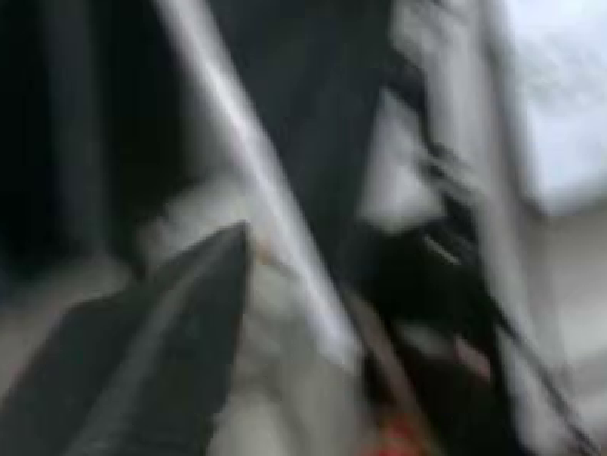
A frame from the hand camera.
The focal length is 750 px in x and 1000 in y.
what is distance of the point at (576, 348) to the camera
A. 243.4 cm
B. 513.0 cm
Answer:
A. 243.4 cm
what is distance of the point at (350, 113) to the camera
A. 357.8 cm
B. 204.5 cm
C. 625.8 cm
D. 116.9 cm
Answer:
D. 116.9 cm
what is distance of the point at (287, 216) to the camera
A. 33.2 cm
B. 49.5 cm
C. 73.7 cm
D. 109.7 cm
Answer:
D. 109.7 cm
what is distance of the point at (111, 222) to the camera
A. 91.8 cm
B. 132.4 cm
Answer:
A. 91.8 cm
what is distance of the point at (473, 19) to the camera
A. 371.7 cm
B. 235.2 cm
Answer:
B. 235.2 cm
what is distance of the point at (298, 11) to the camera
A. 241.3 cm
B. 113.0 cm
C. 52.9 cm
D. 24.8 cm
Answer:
B. 113.0 cm
